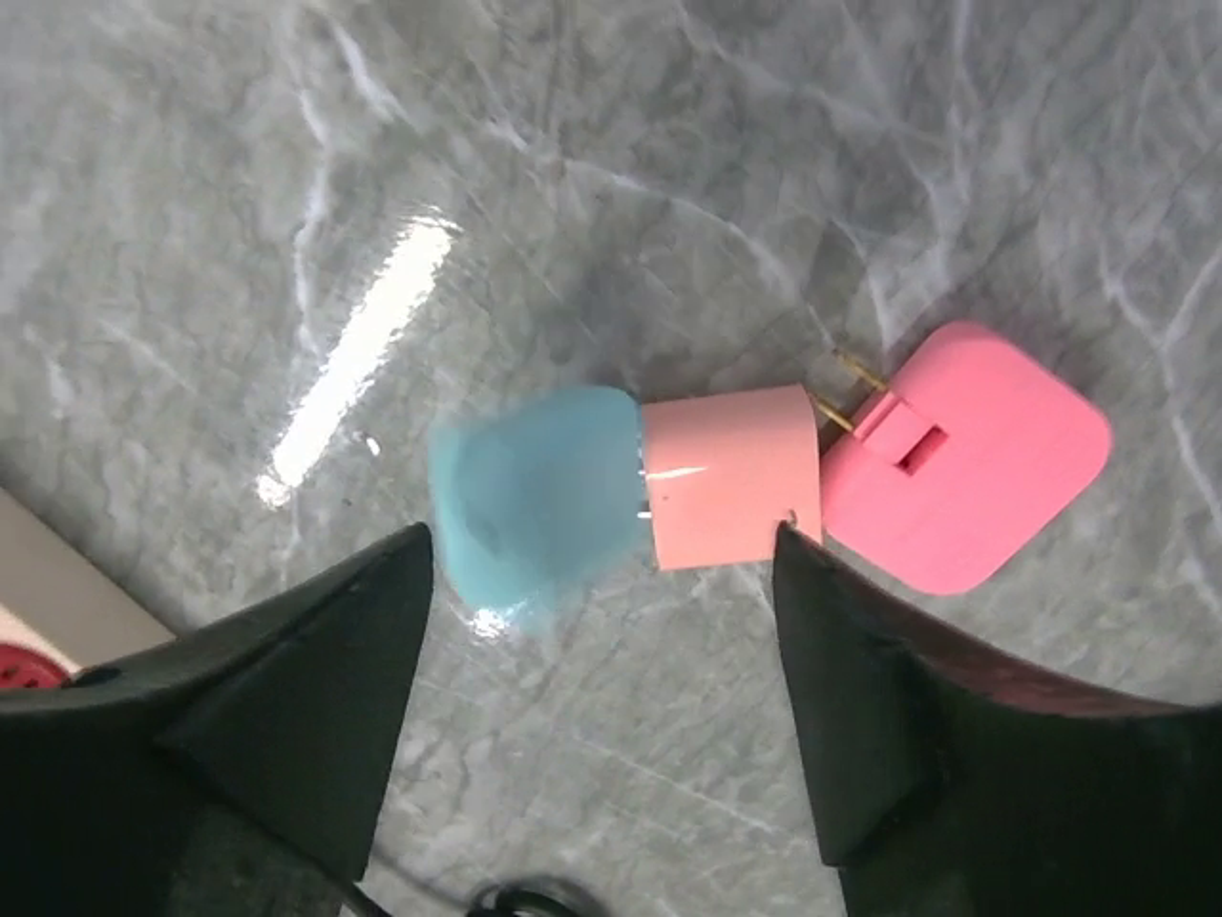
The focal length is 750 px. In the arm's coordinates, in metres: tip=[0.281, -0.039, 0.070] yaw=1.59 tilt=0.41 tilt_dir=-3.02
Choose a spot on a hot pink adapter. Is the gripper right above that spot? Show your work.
Hot pink adapter: pixel (965, 457)
Going straight down, the gripper lands at: (610, 472)
Offset right in the picture ≈ 0.088 m
Offset up in the picture ≈ -0.002 m
Picture right, in the arm's axes = (cos(yaw), sin(yaw)) = (cos(1.59), sin(1.59)) = (-0.019, 1.000)
Picture up, in the arm's axes = (-sin(yaw), cos(yaw)) = (-1.000, -0.019)
Move = offset right * picture right + offset up * picture up = 0.088 * (-0.019, 1.000) + (-0.002) * (-1.000, -0.019) = (0.000, 0.088) m
New position = tip + move = (0.281, -0.039) + (0.000, 0.088) = (0.281, 0.049) m
Length of the move = sqrt(0.000^2 + 0.088^2) = 0.088 m
Lined up (within 0.02 m)? 0.088 >= 0.02, so no
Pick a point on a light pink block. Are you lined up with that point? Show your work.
Light pink block: pixel (736, 501)
Going straight down, the gripper lands at: (610, 472)
Offset right in the picture ≈ 0.031 m
Offset up in the picture ≈ -0.010 m
Picture right, in the arm's axes = (cos(yaw), sin(yaw)) = (cos(1.59), sin(1.59)) = (-0.019, 1.000)
Picture up, in the arm's axes = (-sin(yaw), cos(yaw)) = (-1.000, -0.019)
Move = offset right * picture right + offset up * picture up = 0.031 * (-0.019, 1.000) + (-0.010) * (-1.000, -0.019) = (0.009, 0.031) m
New position = tip + move = (0.281, -0.039) + (0.009, 0.031) = (0.290, -0.008) m
Length of the move = sqrt(0.009^2 + 0.031^2) = 0.032 m
Lined up (within 0.02 m)? 0.032 >= 0.02, so no
